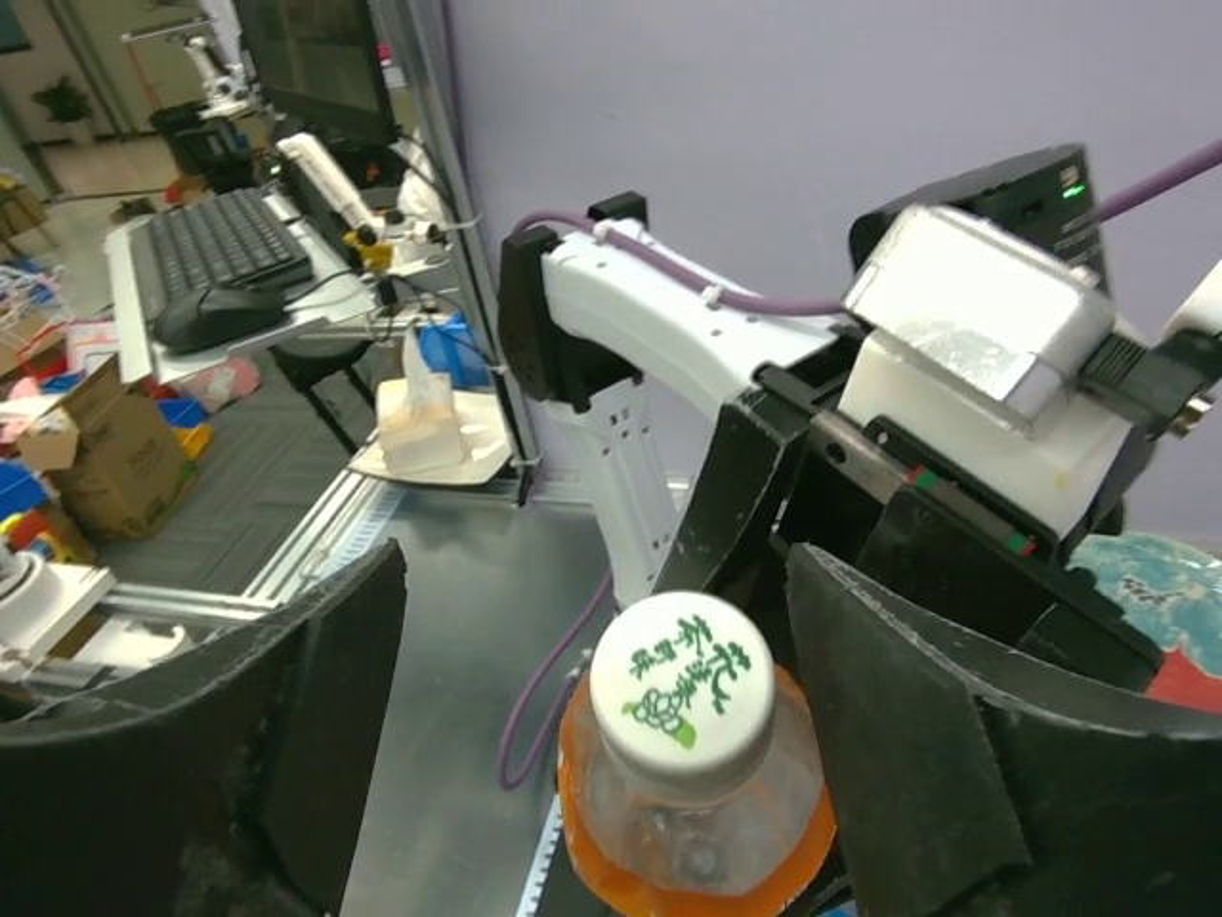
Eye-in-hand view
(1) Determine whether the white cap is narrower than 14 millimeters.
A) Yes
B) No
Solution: B
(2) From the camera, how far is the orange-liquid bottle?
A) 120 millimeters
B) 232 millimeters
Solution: A
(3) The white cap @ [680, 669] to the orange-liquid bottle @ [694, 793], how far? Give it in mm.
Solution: 19 millimeters
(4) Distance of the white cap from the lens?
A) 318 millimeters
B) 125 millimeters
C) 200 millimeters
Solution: B
